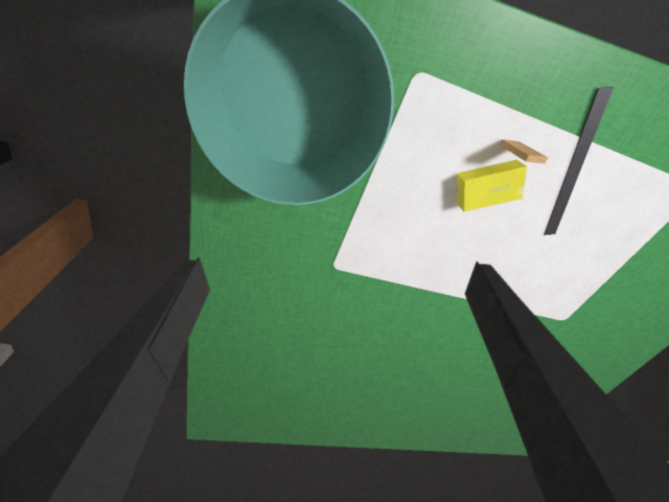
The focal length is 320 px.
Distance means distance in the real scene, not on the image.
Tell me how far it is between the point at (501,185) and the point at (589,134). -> 14.6 cm
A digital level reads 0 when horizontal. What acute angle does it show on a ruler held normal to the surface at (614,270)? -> 87 degrees
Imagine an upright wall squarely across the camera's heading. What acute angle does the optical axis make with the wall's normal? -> 55 degrees
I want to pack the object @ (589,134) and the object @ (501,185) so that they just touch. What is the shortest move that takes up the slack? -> 8.0 cm
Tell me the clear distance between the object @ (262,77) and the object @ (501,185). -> 16.4 cm
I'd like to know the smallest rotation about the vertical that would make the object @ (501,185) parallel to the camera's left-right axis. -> 12 degrees
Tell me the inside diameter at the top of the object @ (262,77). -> 20.7 cm
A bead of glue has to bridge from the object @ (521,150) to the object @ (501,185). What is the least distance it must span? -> 1.9 cm
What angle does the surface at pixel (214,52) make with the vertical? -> 8 degrees
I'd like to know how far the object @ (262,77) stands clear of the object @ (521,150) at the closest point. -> 19.7 cm
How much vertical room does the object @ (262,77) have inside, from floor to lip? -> 10.0 cm
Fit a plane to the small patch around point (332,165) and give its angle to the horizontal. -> 82 degrees
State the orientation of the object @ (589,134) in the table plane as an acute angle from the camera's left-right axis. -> 86 degrees
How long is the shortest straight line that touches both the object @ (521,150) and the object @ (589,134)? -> 9.1 cm
